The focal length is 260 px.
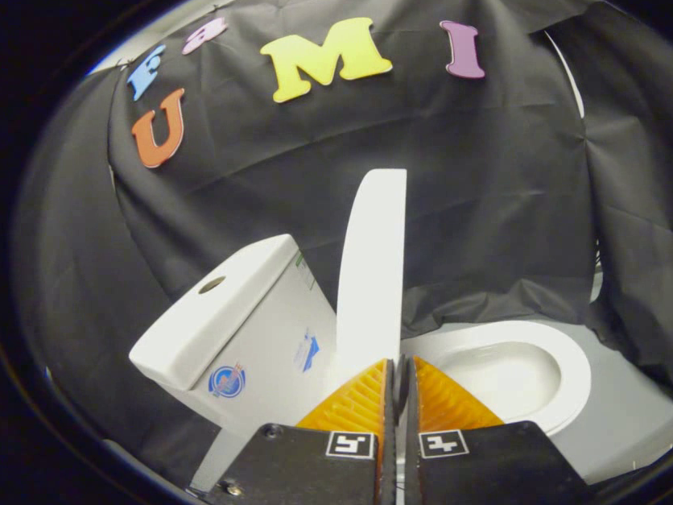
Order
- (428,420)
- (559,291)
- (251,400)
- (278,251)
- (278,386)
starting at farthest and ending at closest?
1. (559,291)
2. (278,251)
3. (278,386)
4. (251,400)
5. (428,420)

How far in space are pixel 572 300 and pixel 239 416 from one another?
1.33 meters

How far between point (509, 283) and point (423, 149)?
0.78 m

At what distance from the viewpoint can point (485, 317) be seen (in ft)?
3.29

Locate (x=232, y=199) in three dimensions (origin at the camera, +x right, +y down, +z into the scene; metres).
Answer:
(-0.408, -0.226, 0.914)

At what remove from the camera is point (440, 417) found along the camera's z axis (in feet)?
0.24

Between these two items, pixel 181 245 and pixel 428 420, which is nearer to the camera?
pixel 428 420

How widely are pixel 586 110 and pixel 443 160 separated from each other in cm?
60.3

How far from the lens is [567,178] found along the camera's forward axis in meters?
0.64

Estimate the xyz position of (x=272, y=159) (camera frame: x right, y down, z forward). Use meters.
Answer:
(-0.240, -0.366, 0.834)

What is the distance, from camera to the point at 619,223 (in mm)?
463

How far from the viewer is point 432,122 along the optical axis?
73.6 centimetres

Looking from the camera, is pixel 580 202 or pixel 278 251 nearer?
pixel 278 251

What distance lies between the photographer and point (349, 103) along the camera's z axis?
0.72 meters

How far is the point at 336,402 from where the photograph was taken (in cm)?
9.7

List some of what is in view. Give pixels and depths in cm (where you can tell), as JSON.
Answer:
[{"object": "bowl", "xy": [507, 376], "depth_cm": 39.3}, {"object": "toilet lid", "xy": [373, 263]}, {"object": "toilet seat", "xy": [563, 360], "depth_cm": 29.4}, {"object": "white cistern", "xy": [233, 340], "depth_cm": 26.3}, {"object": "pale floor", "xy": [628, 424]}]

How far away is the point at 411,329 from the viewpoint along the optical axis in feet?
3.66

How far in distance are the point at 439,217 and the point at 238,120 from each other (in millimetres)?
866
